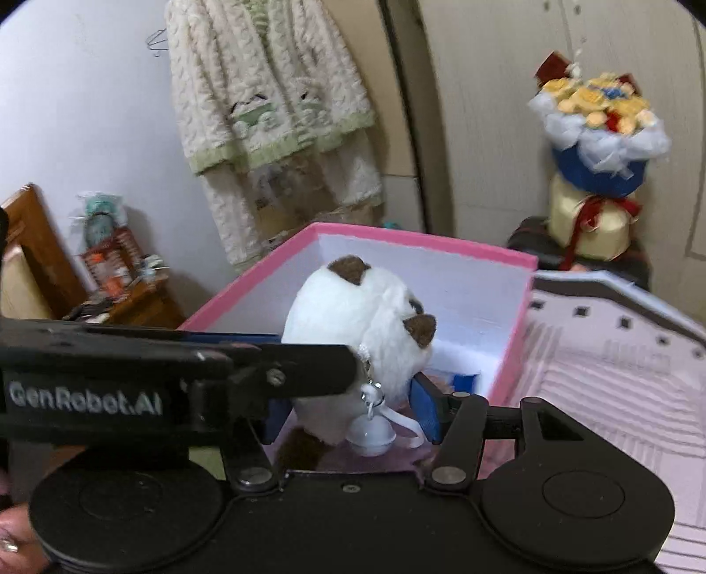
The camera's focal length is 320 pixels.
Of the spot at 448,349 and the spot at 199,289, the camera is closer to the spot at 448,349.
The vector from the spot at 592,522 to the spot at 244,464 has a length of 3 inches.
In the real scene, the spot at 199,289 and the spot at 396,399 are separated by 59 inches, point to point.
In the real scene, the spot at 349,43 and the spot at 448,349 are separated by 40 inches, point to point.
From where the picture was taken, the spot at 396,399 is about 5 inches away.
